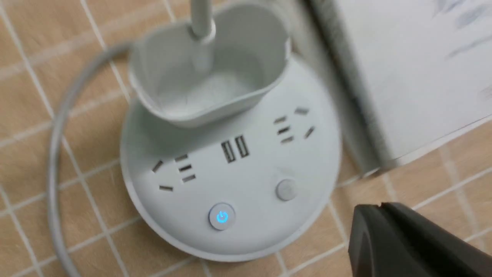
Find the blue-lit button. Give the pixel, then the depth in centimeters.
[222, 216], 21 centimetres

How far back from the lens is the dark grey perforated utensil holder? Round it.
This photo doesn't show any dark grey perforated utensil holder.

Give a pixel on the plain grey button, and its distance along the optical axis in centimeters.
[286, 189], 22 centimetres

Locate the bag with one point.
I don't see the bag anywhere in the frame.

